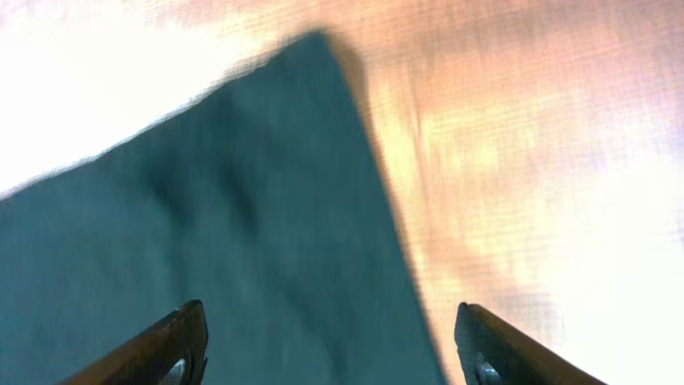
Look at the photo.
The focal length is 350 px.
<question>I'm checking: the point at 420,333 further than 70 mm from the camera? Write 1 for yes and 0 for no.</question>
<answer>1</answer>
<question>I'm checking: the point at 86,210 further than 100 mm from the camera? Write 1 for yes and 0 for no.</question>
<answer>1</answer>
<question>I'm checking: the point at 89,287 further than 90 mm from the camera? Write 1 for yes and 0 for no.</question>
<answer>1</answer>
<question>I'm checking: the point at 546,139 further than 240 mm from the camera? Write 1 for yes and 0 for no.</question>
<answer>0</answer>
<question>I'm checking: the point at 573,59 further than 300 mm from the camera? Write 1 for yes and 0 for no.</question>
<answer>0</answer>
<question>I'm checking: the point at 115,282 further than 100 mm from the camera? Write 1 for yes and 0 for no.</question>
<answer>1</answer>
